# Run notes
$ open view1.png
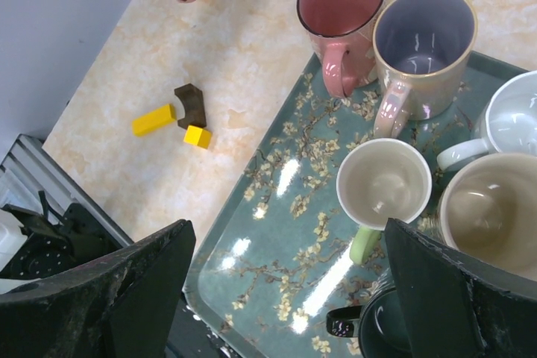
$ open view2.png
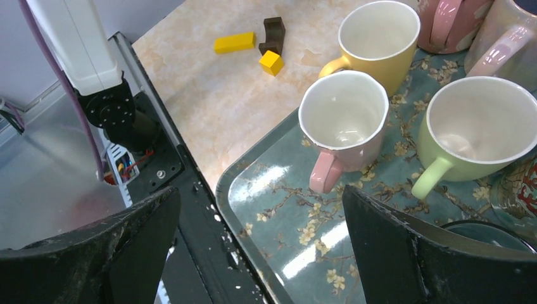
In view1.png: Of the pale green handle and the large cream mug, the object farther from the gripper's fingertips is the large cream mug.
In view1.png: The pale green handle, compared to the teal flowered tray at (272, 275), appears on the right side in the image.
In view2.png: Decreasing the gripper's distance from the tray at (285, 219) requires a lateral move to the right.
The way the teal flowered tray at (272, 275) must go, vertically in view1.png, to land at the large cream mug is up.
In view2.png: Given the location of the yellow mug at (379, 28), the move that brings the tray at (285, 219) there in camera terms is 10.9 centimetres right, 23.3 centimetres up and 3.0 centimetres back.
